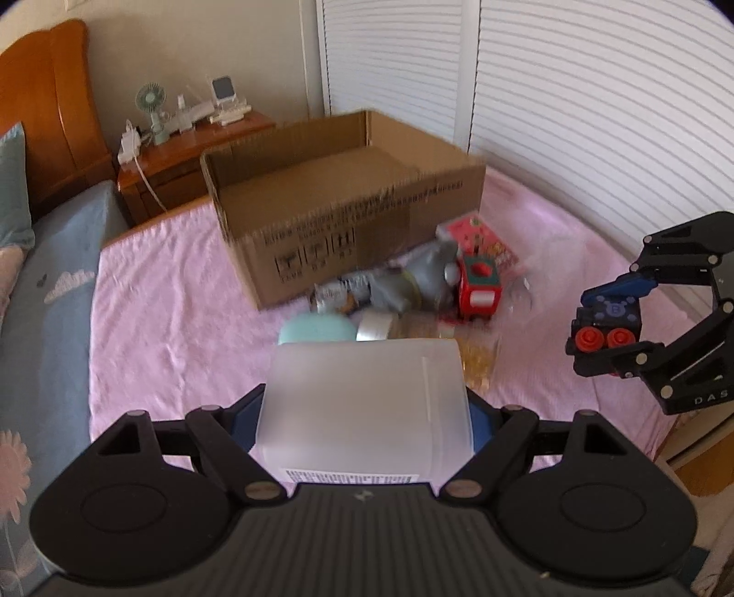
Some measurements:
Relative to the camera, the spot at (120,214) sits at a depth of 72cm.
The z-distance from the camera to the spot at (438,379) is 13cm.
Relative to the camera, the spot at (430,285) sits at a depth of 24cm.
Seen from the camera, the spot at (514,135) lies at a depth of 57cm.
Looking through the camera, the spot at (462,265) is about 25cm away.
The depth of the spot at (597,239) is 33cm.
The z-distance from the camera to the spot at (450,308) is 26cm.
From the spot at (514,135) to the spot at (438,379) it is 63cm.
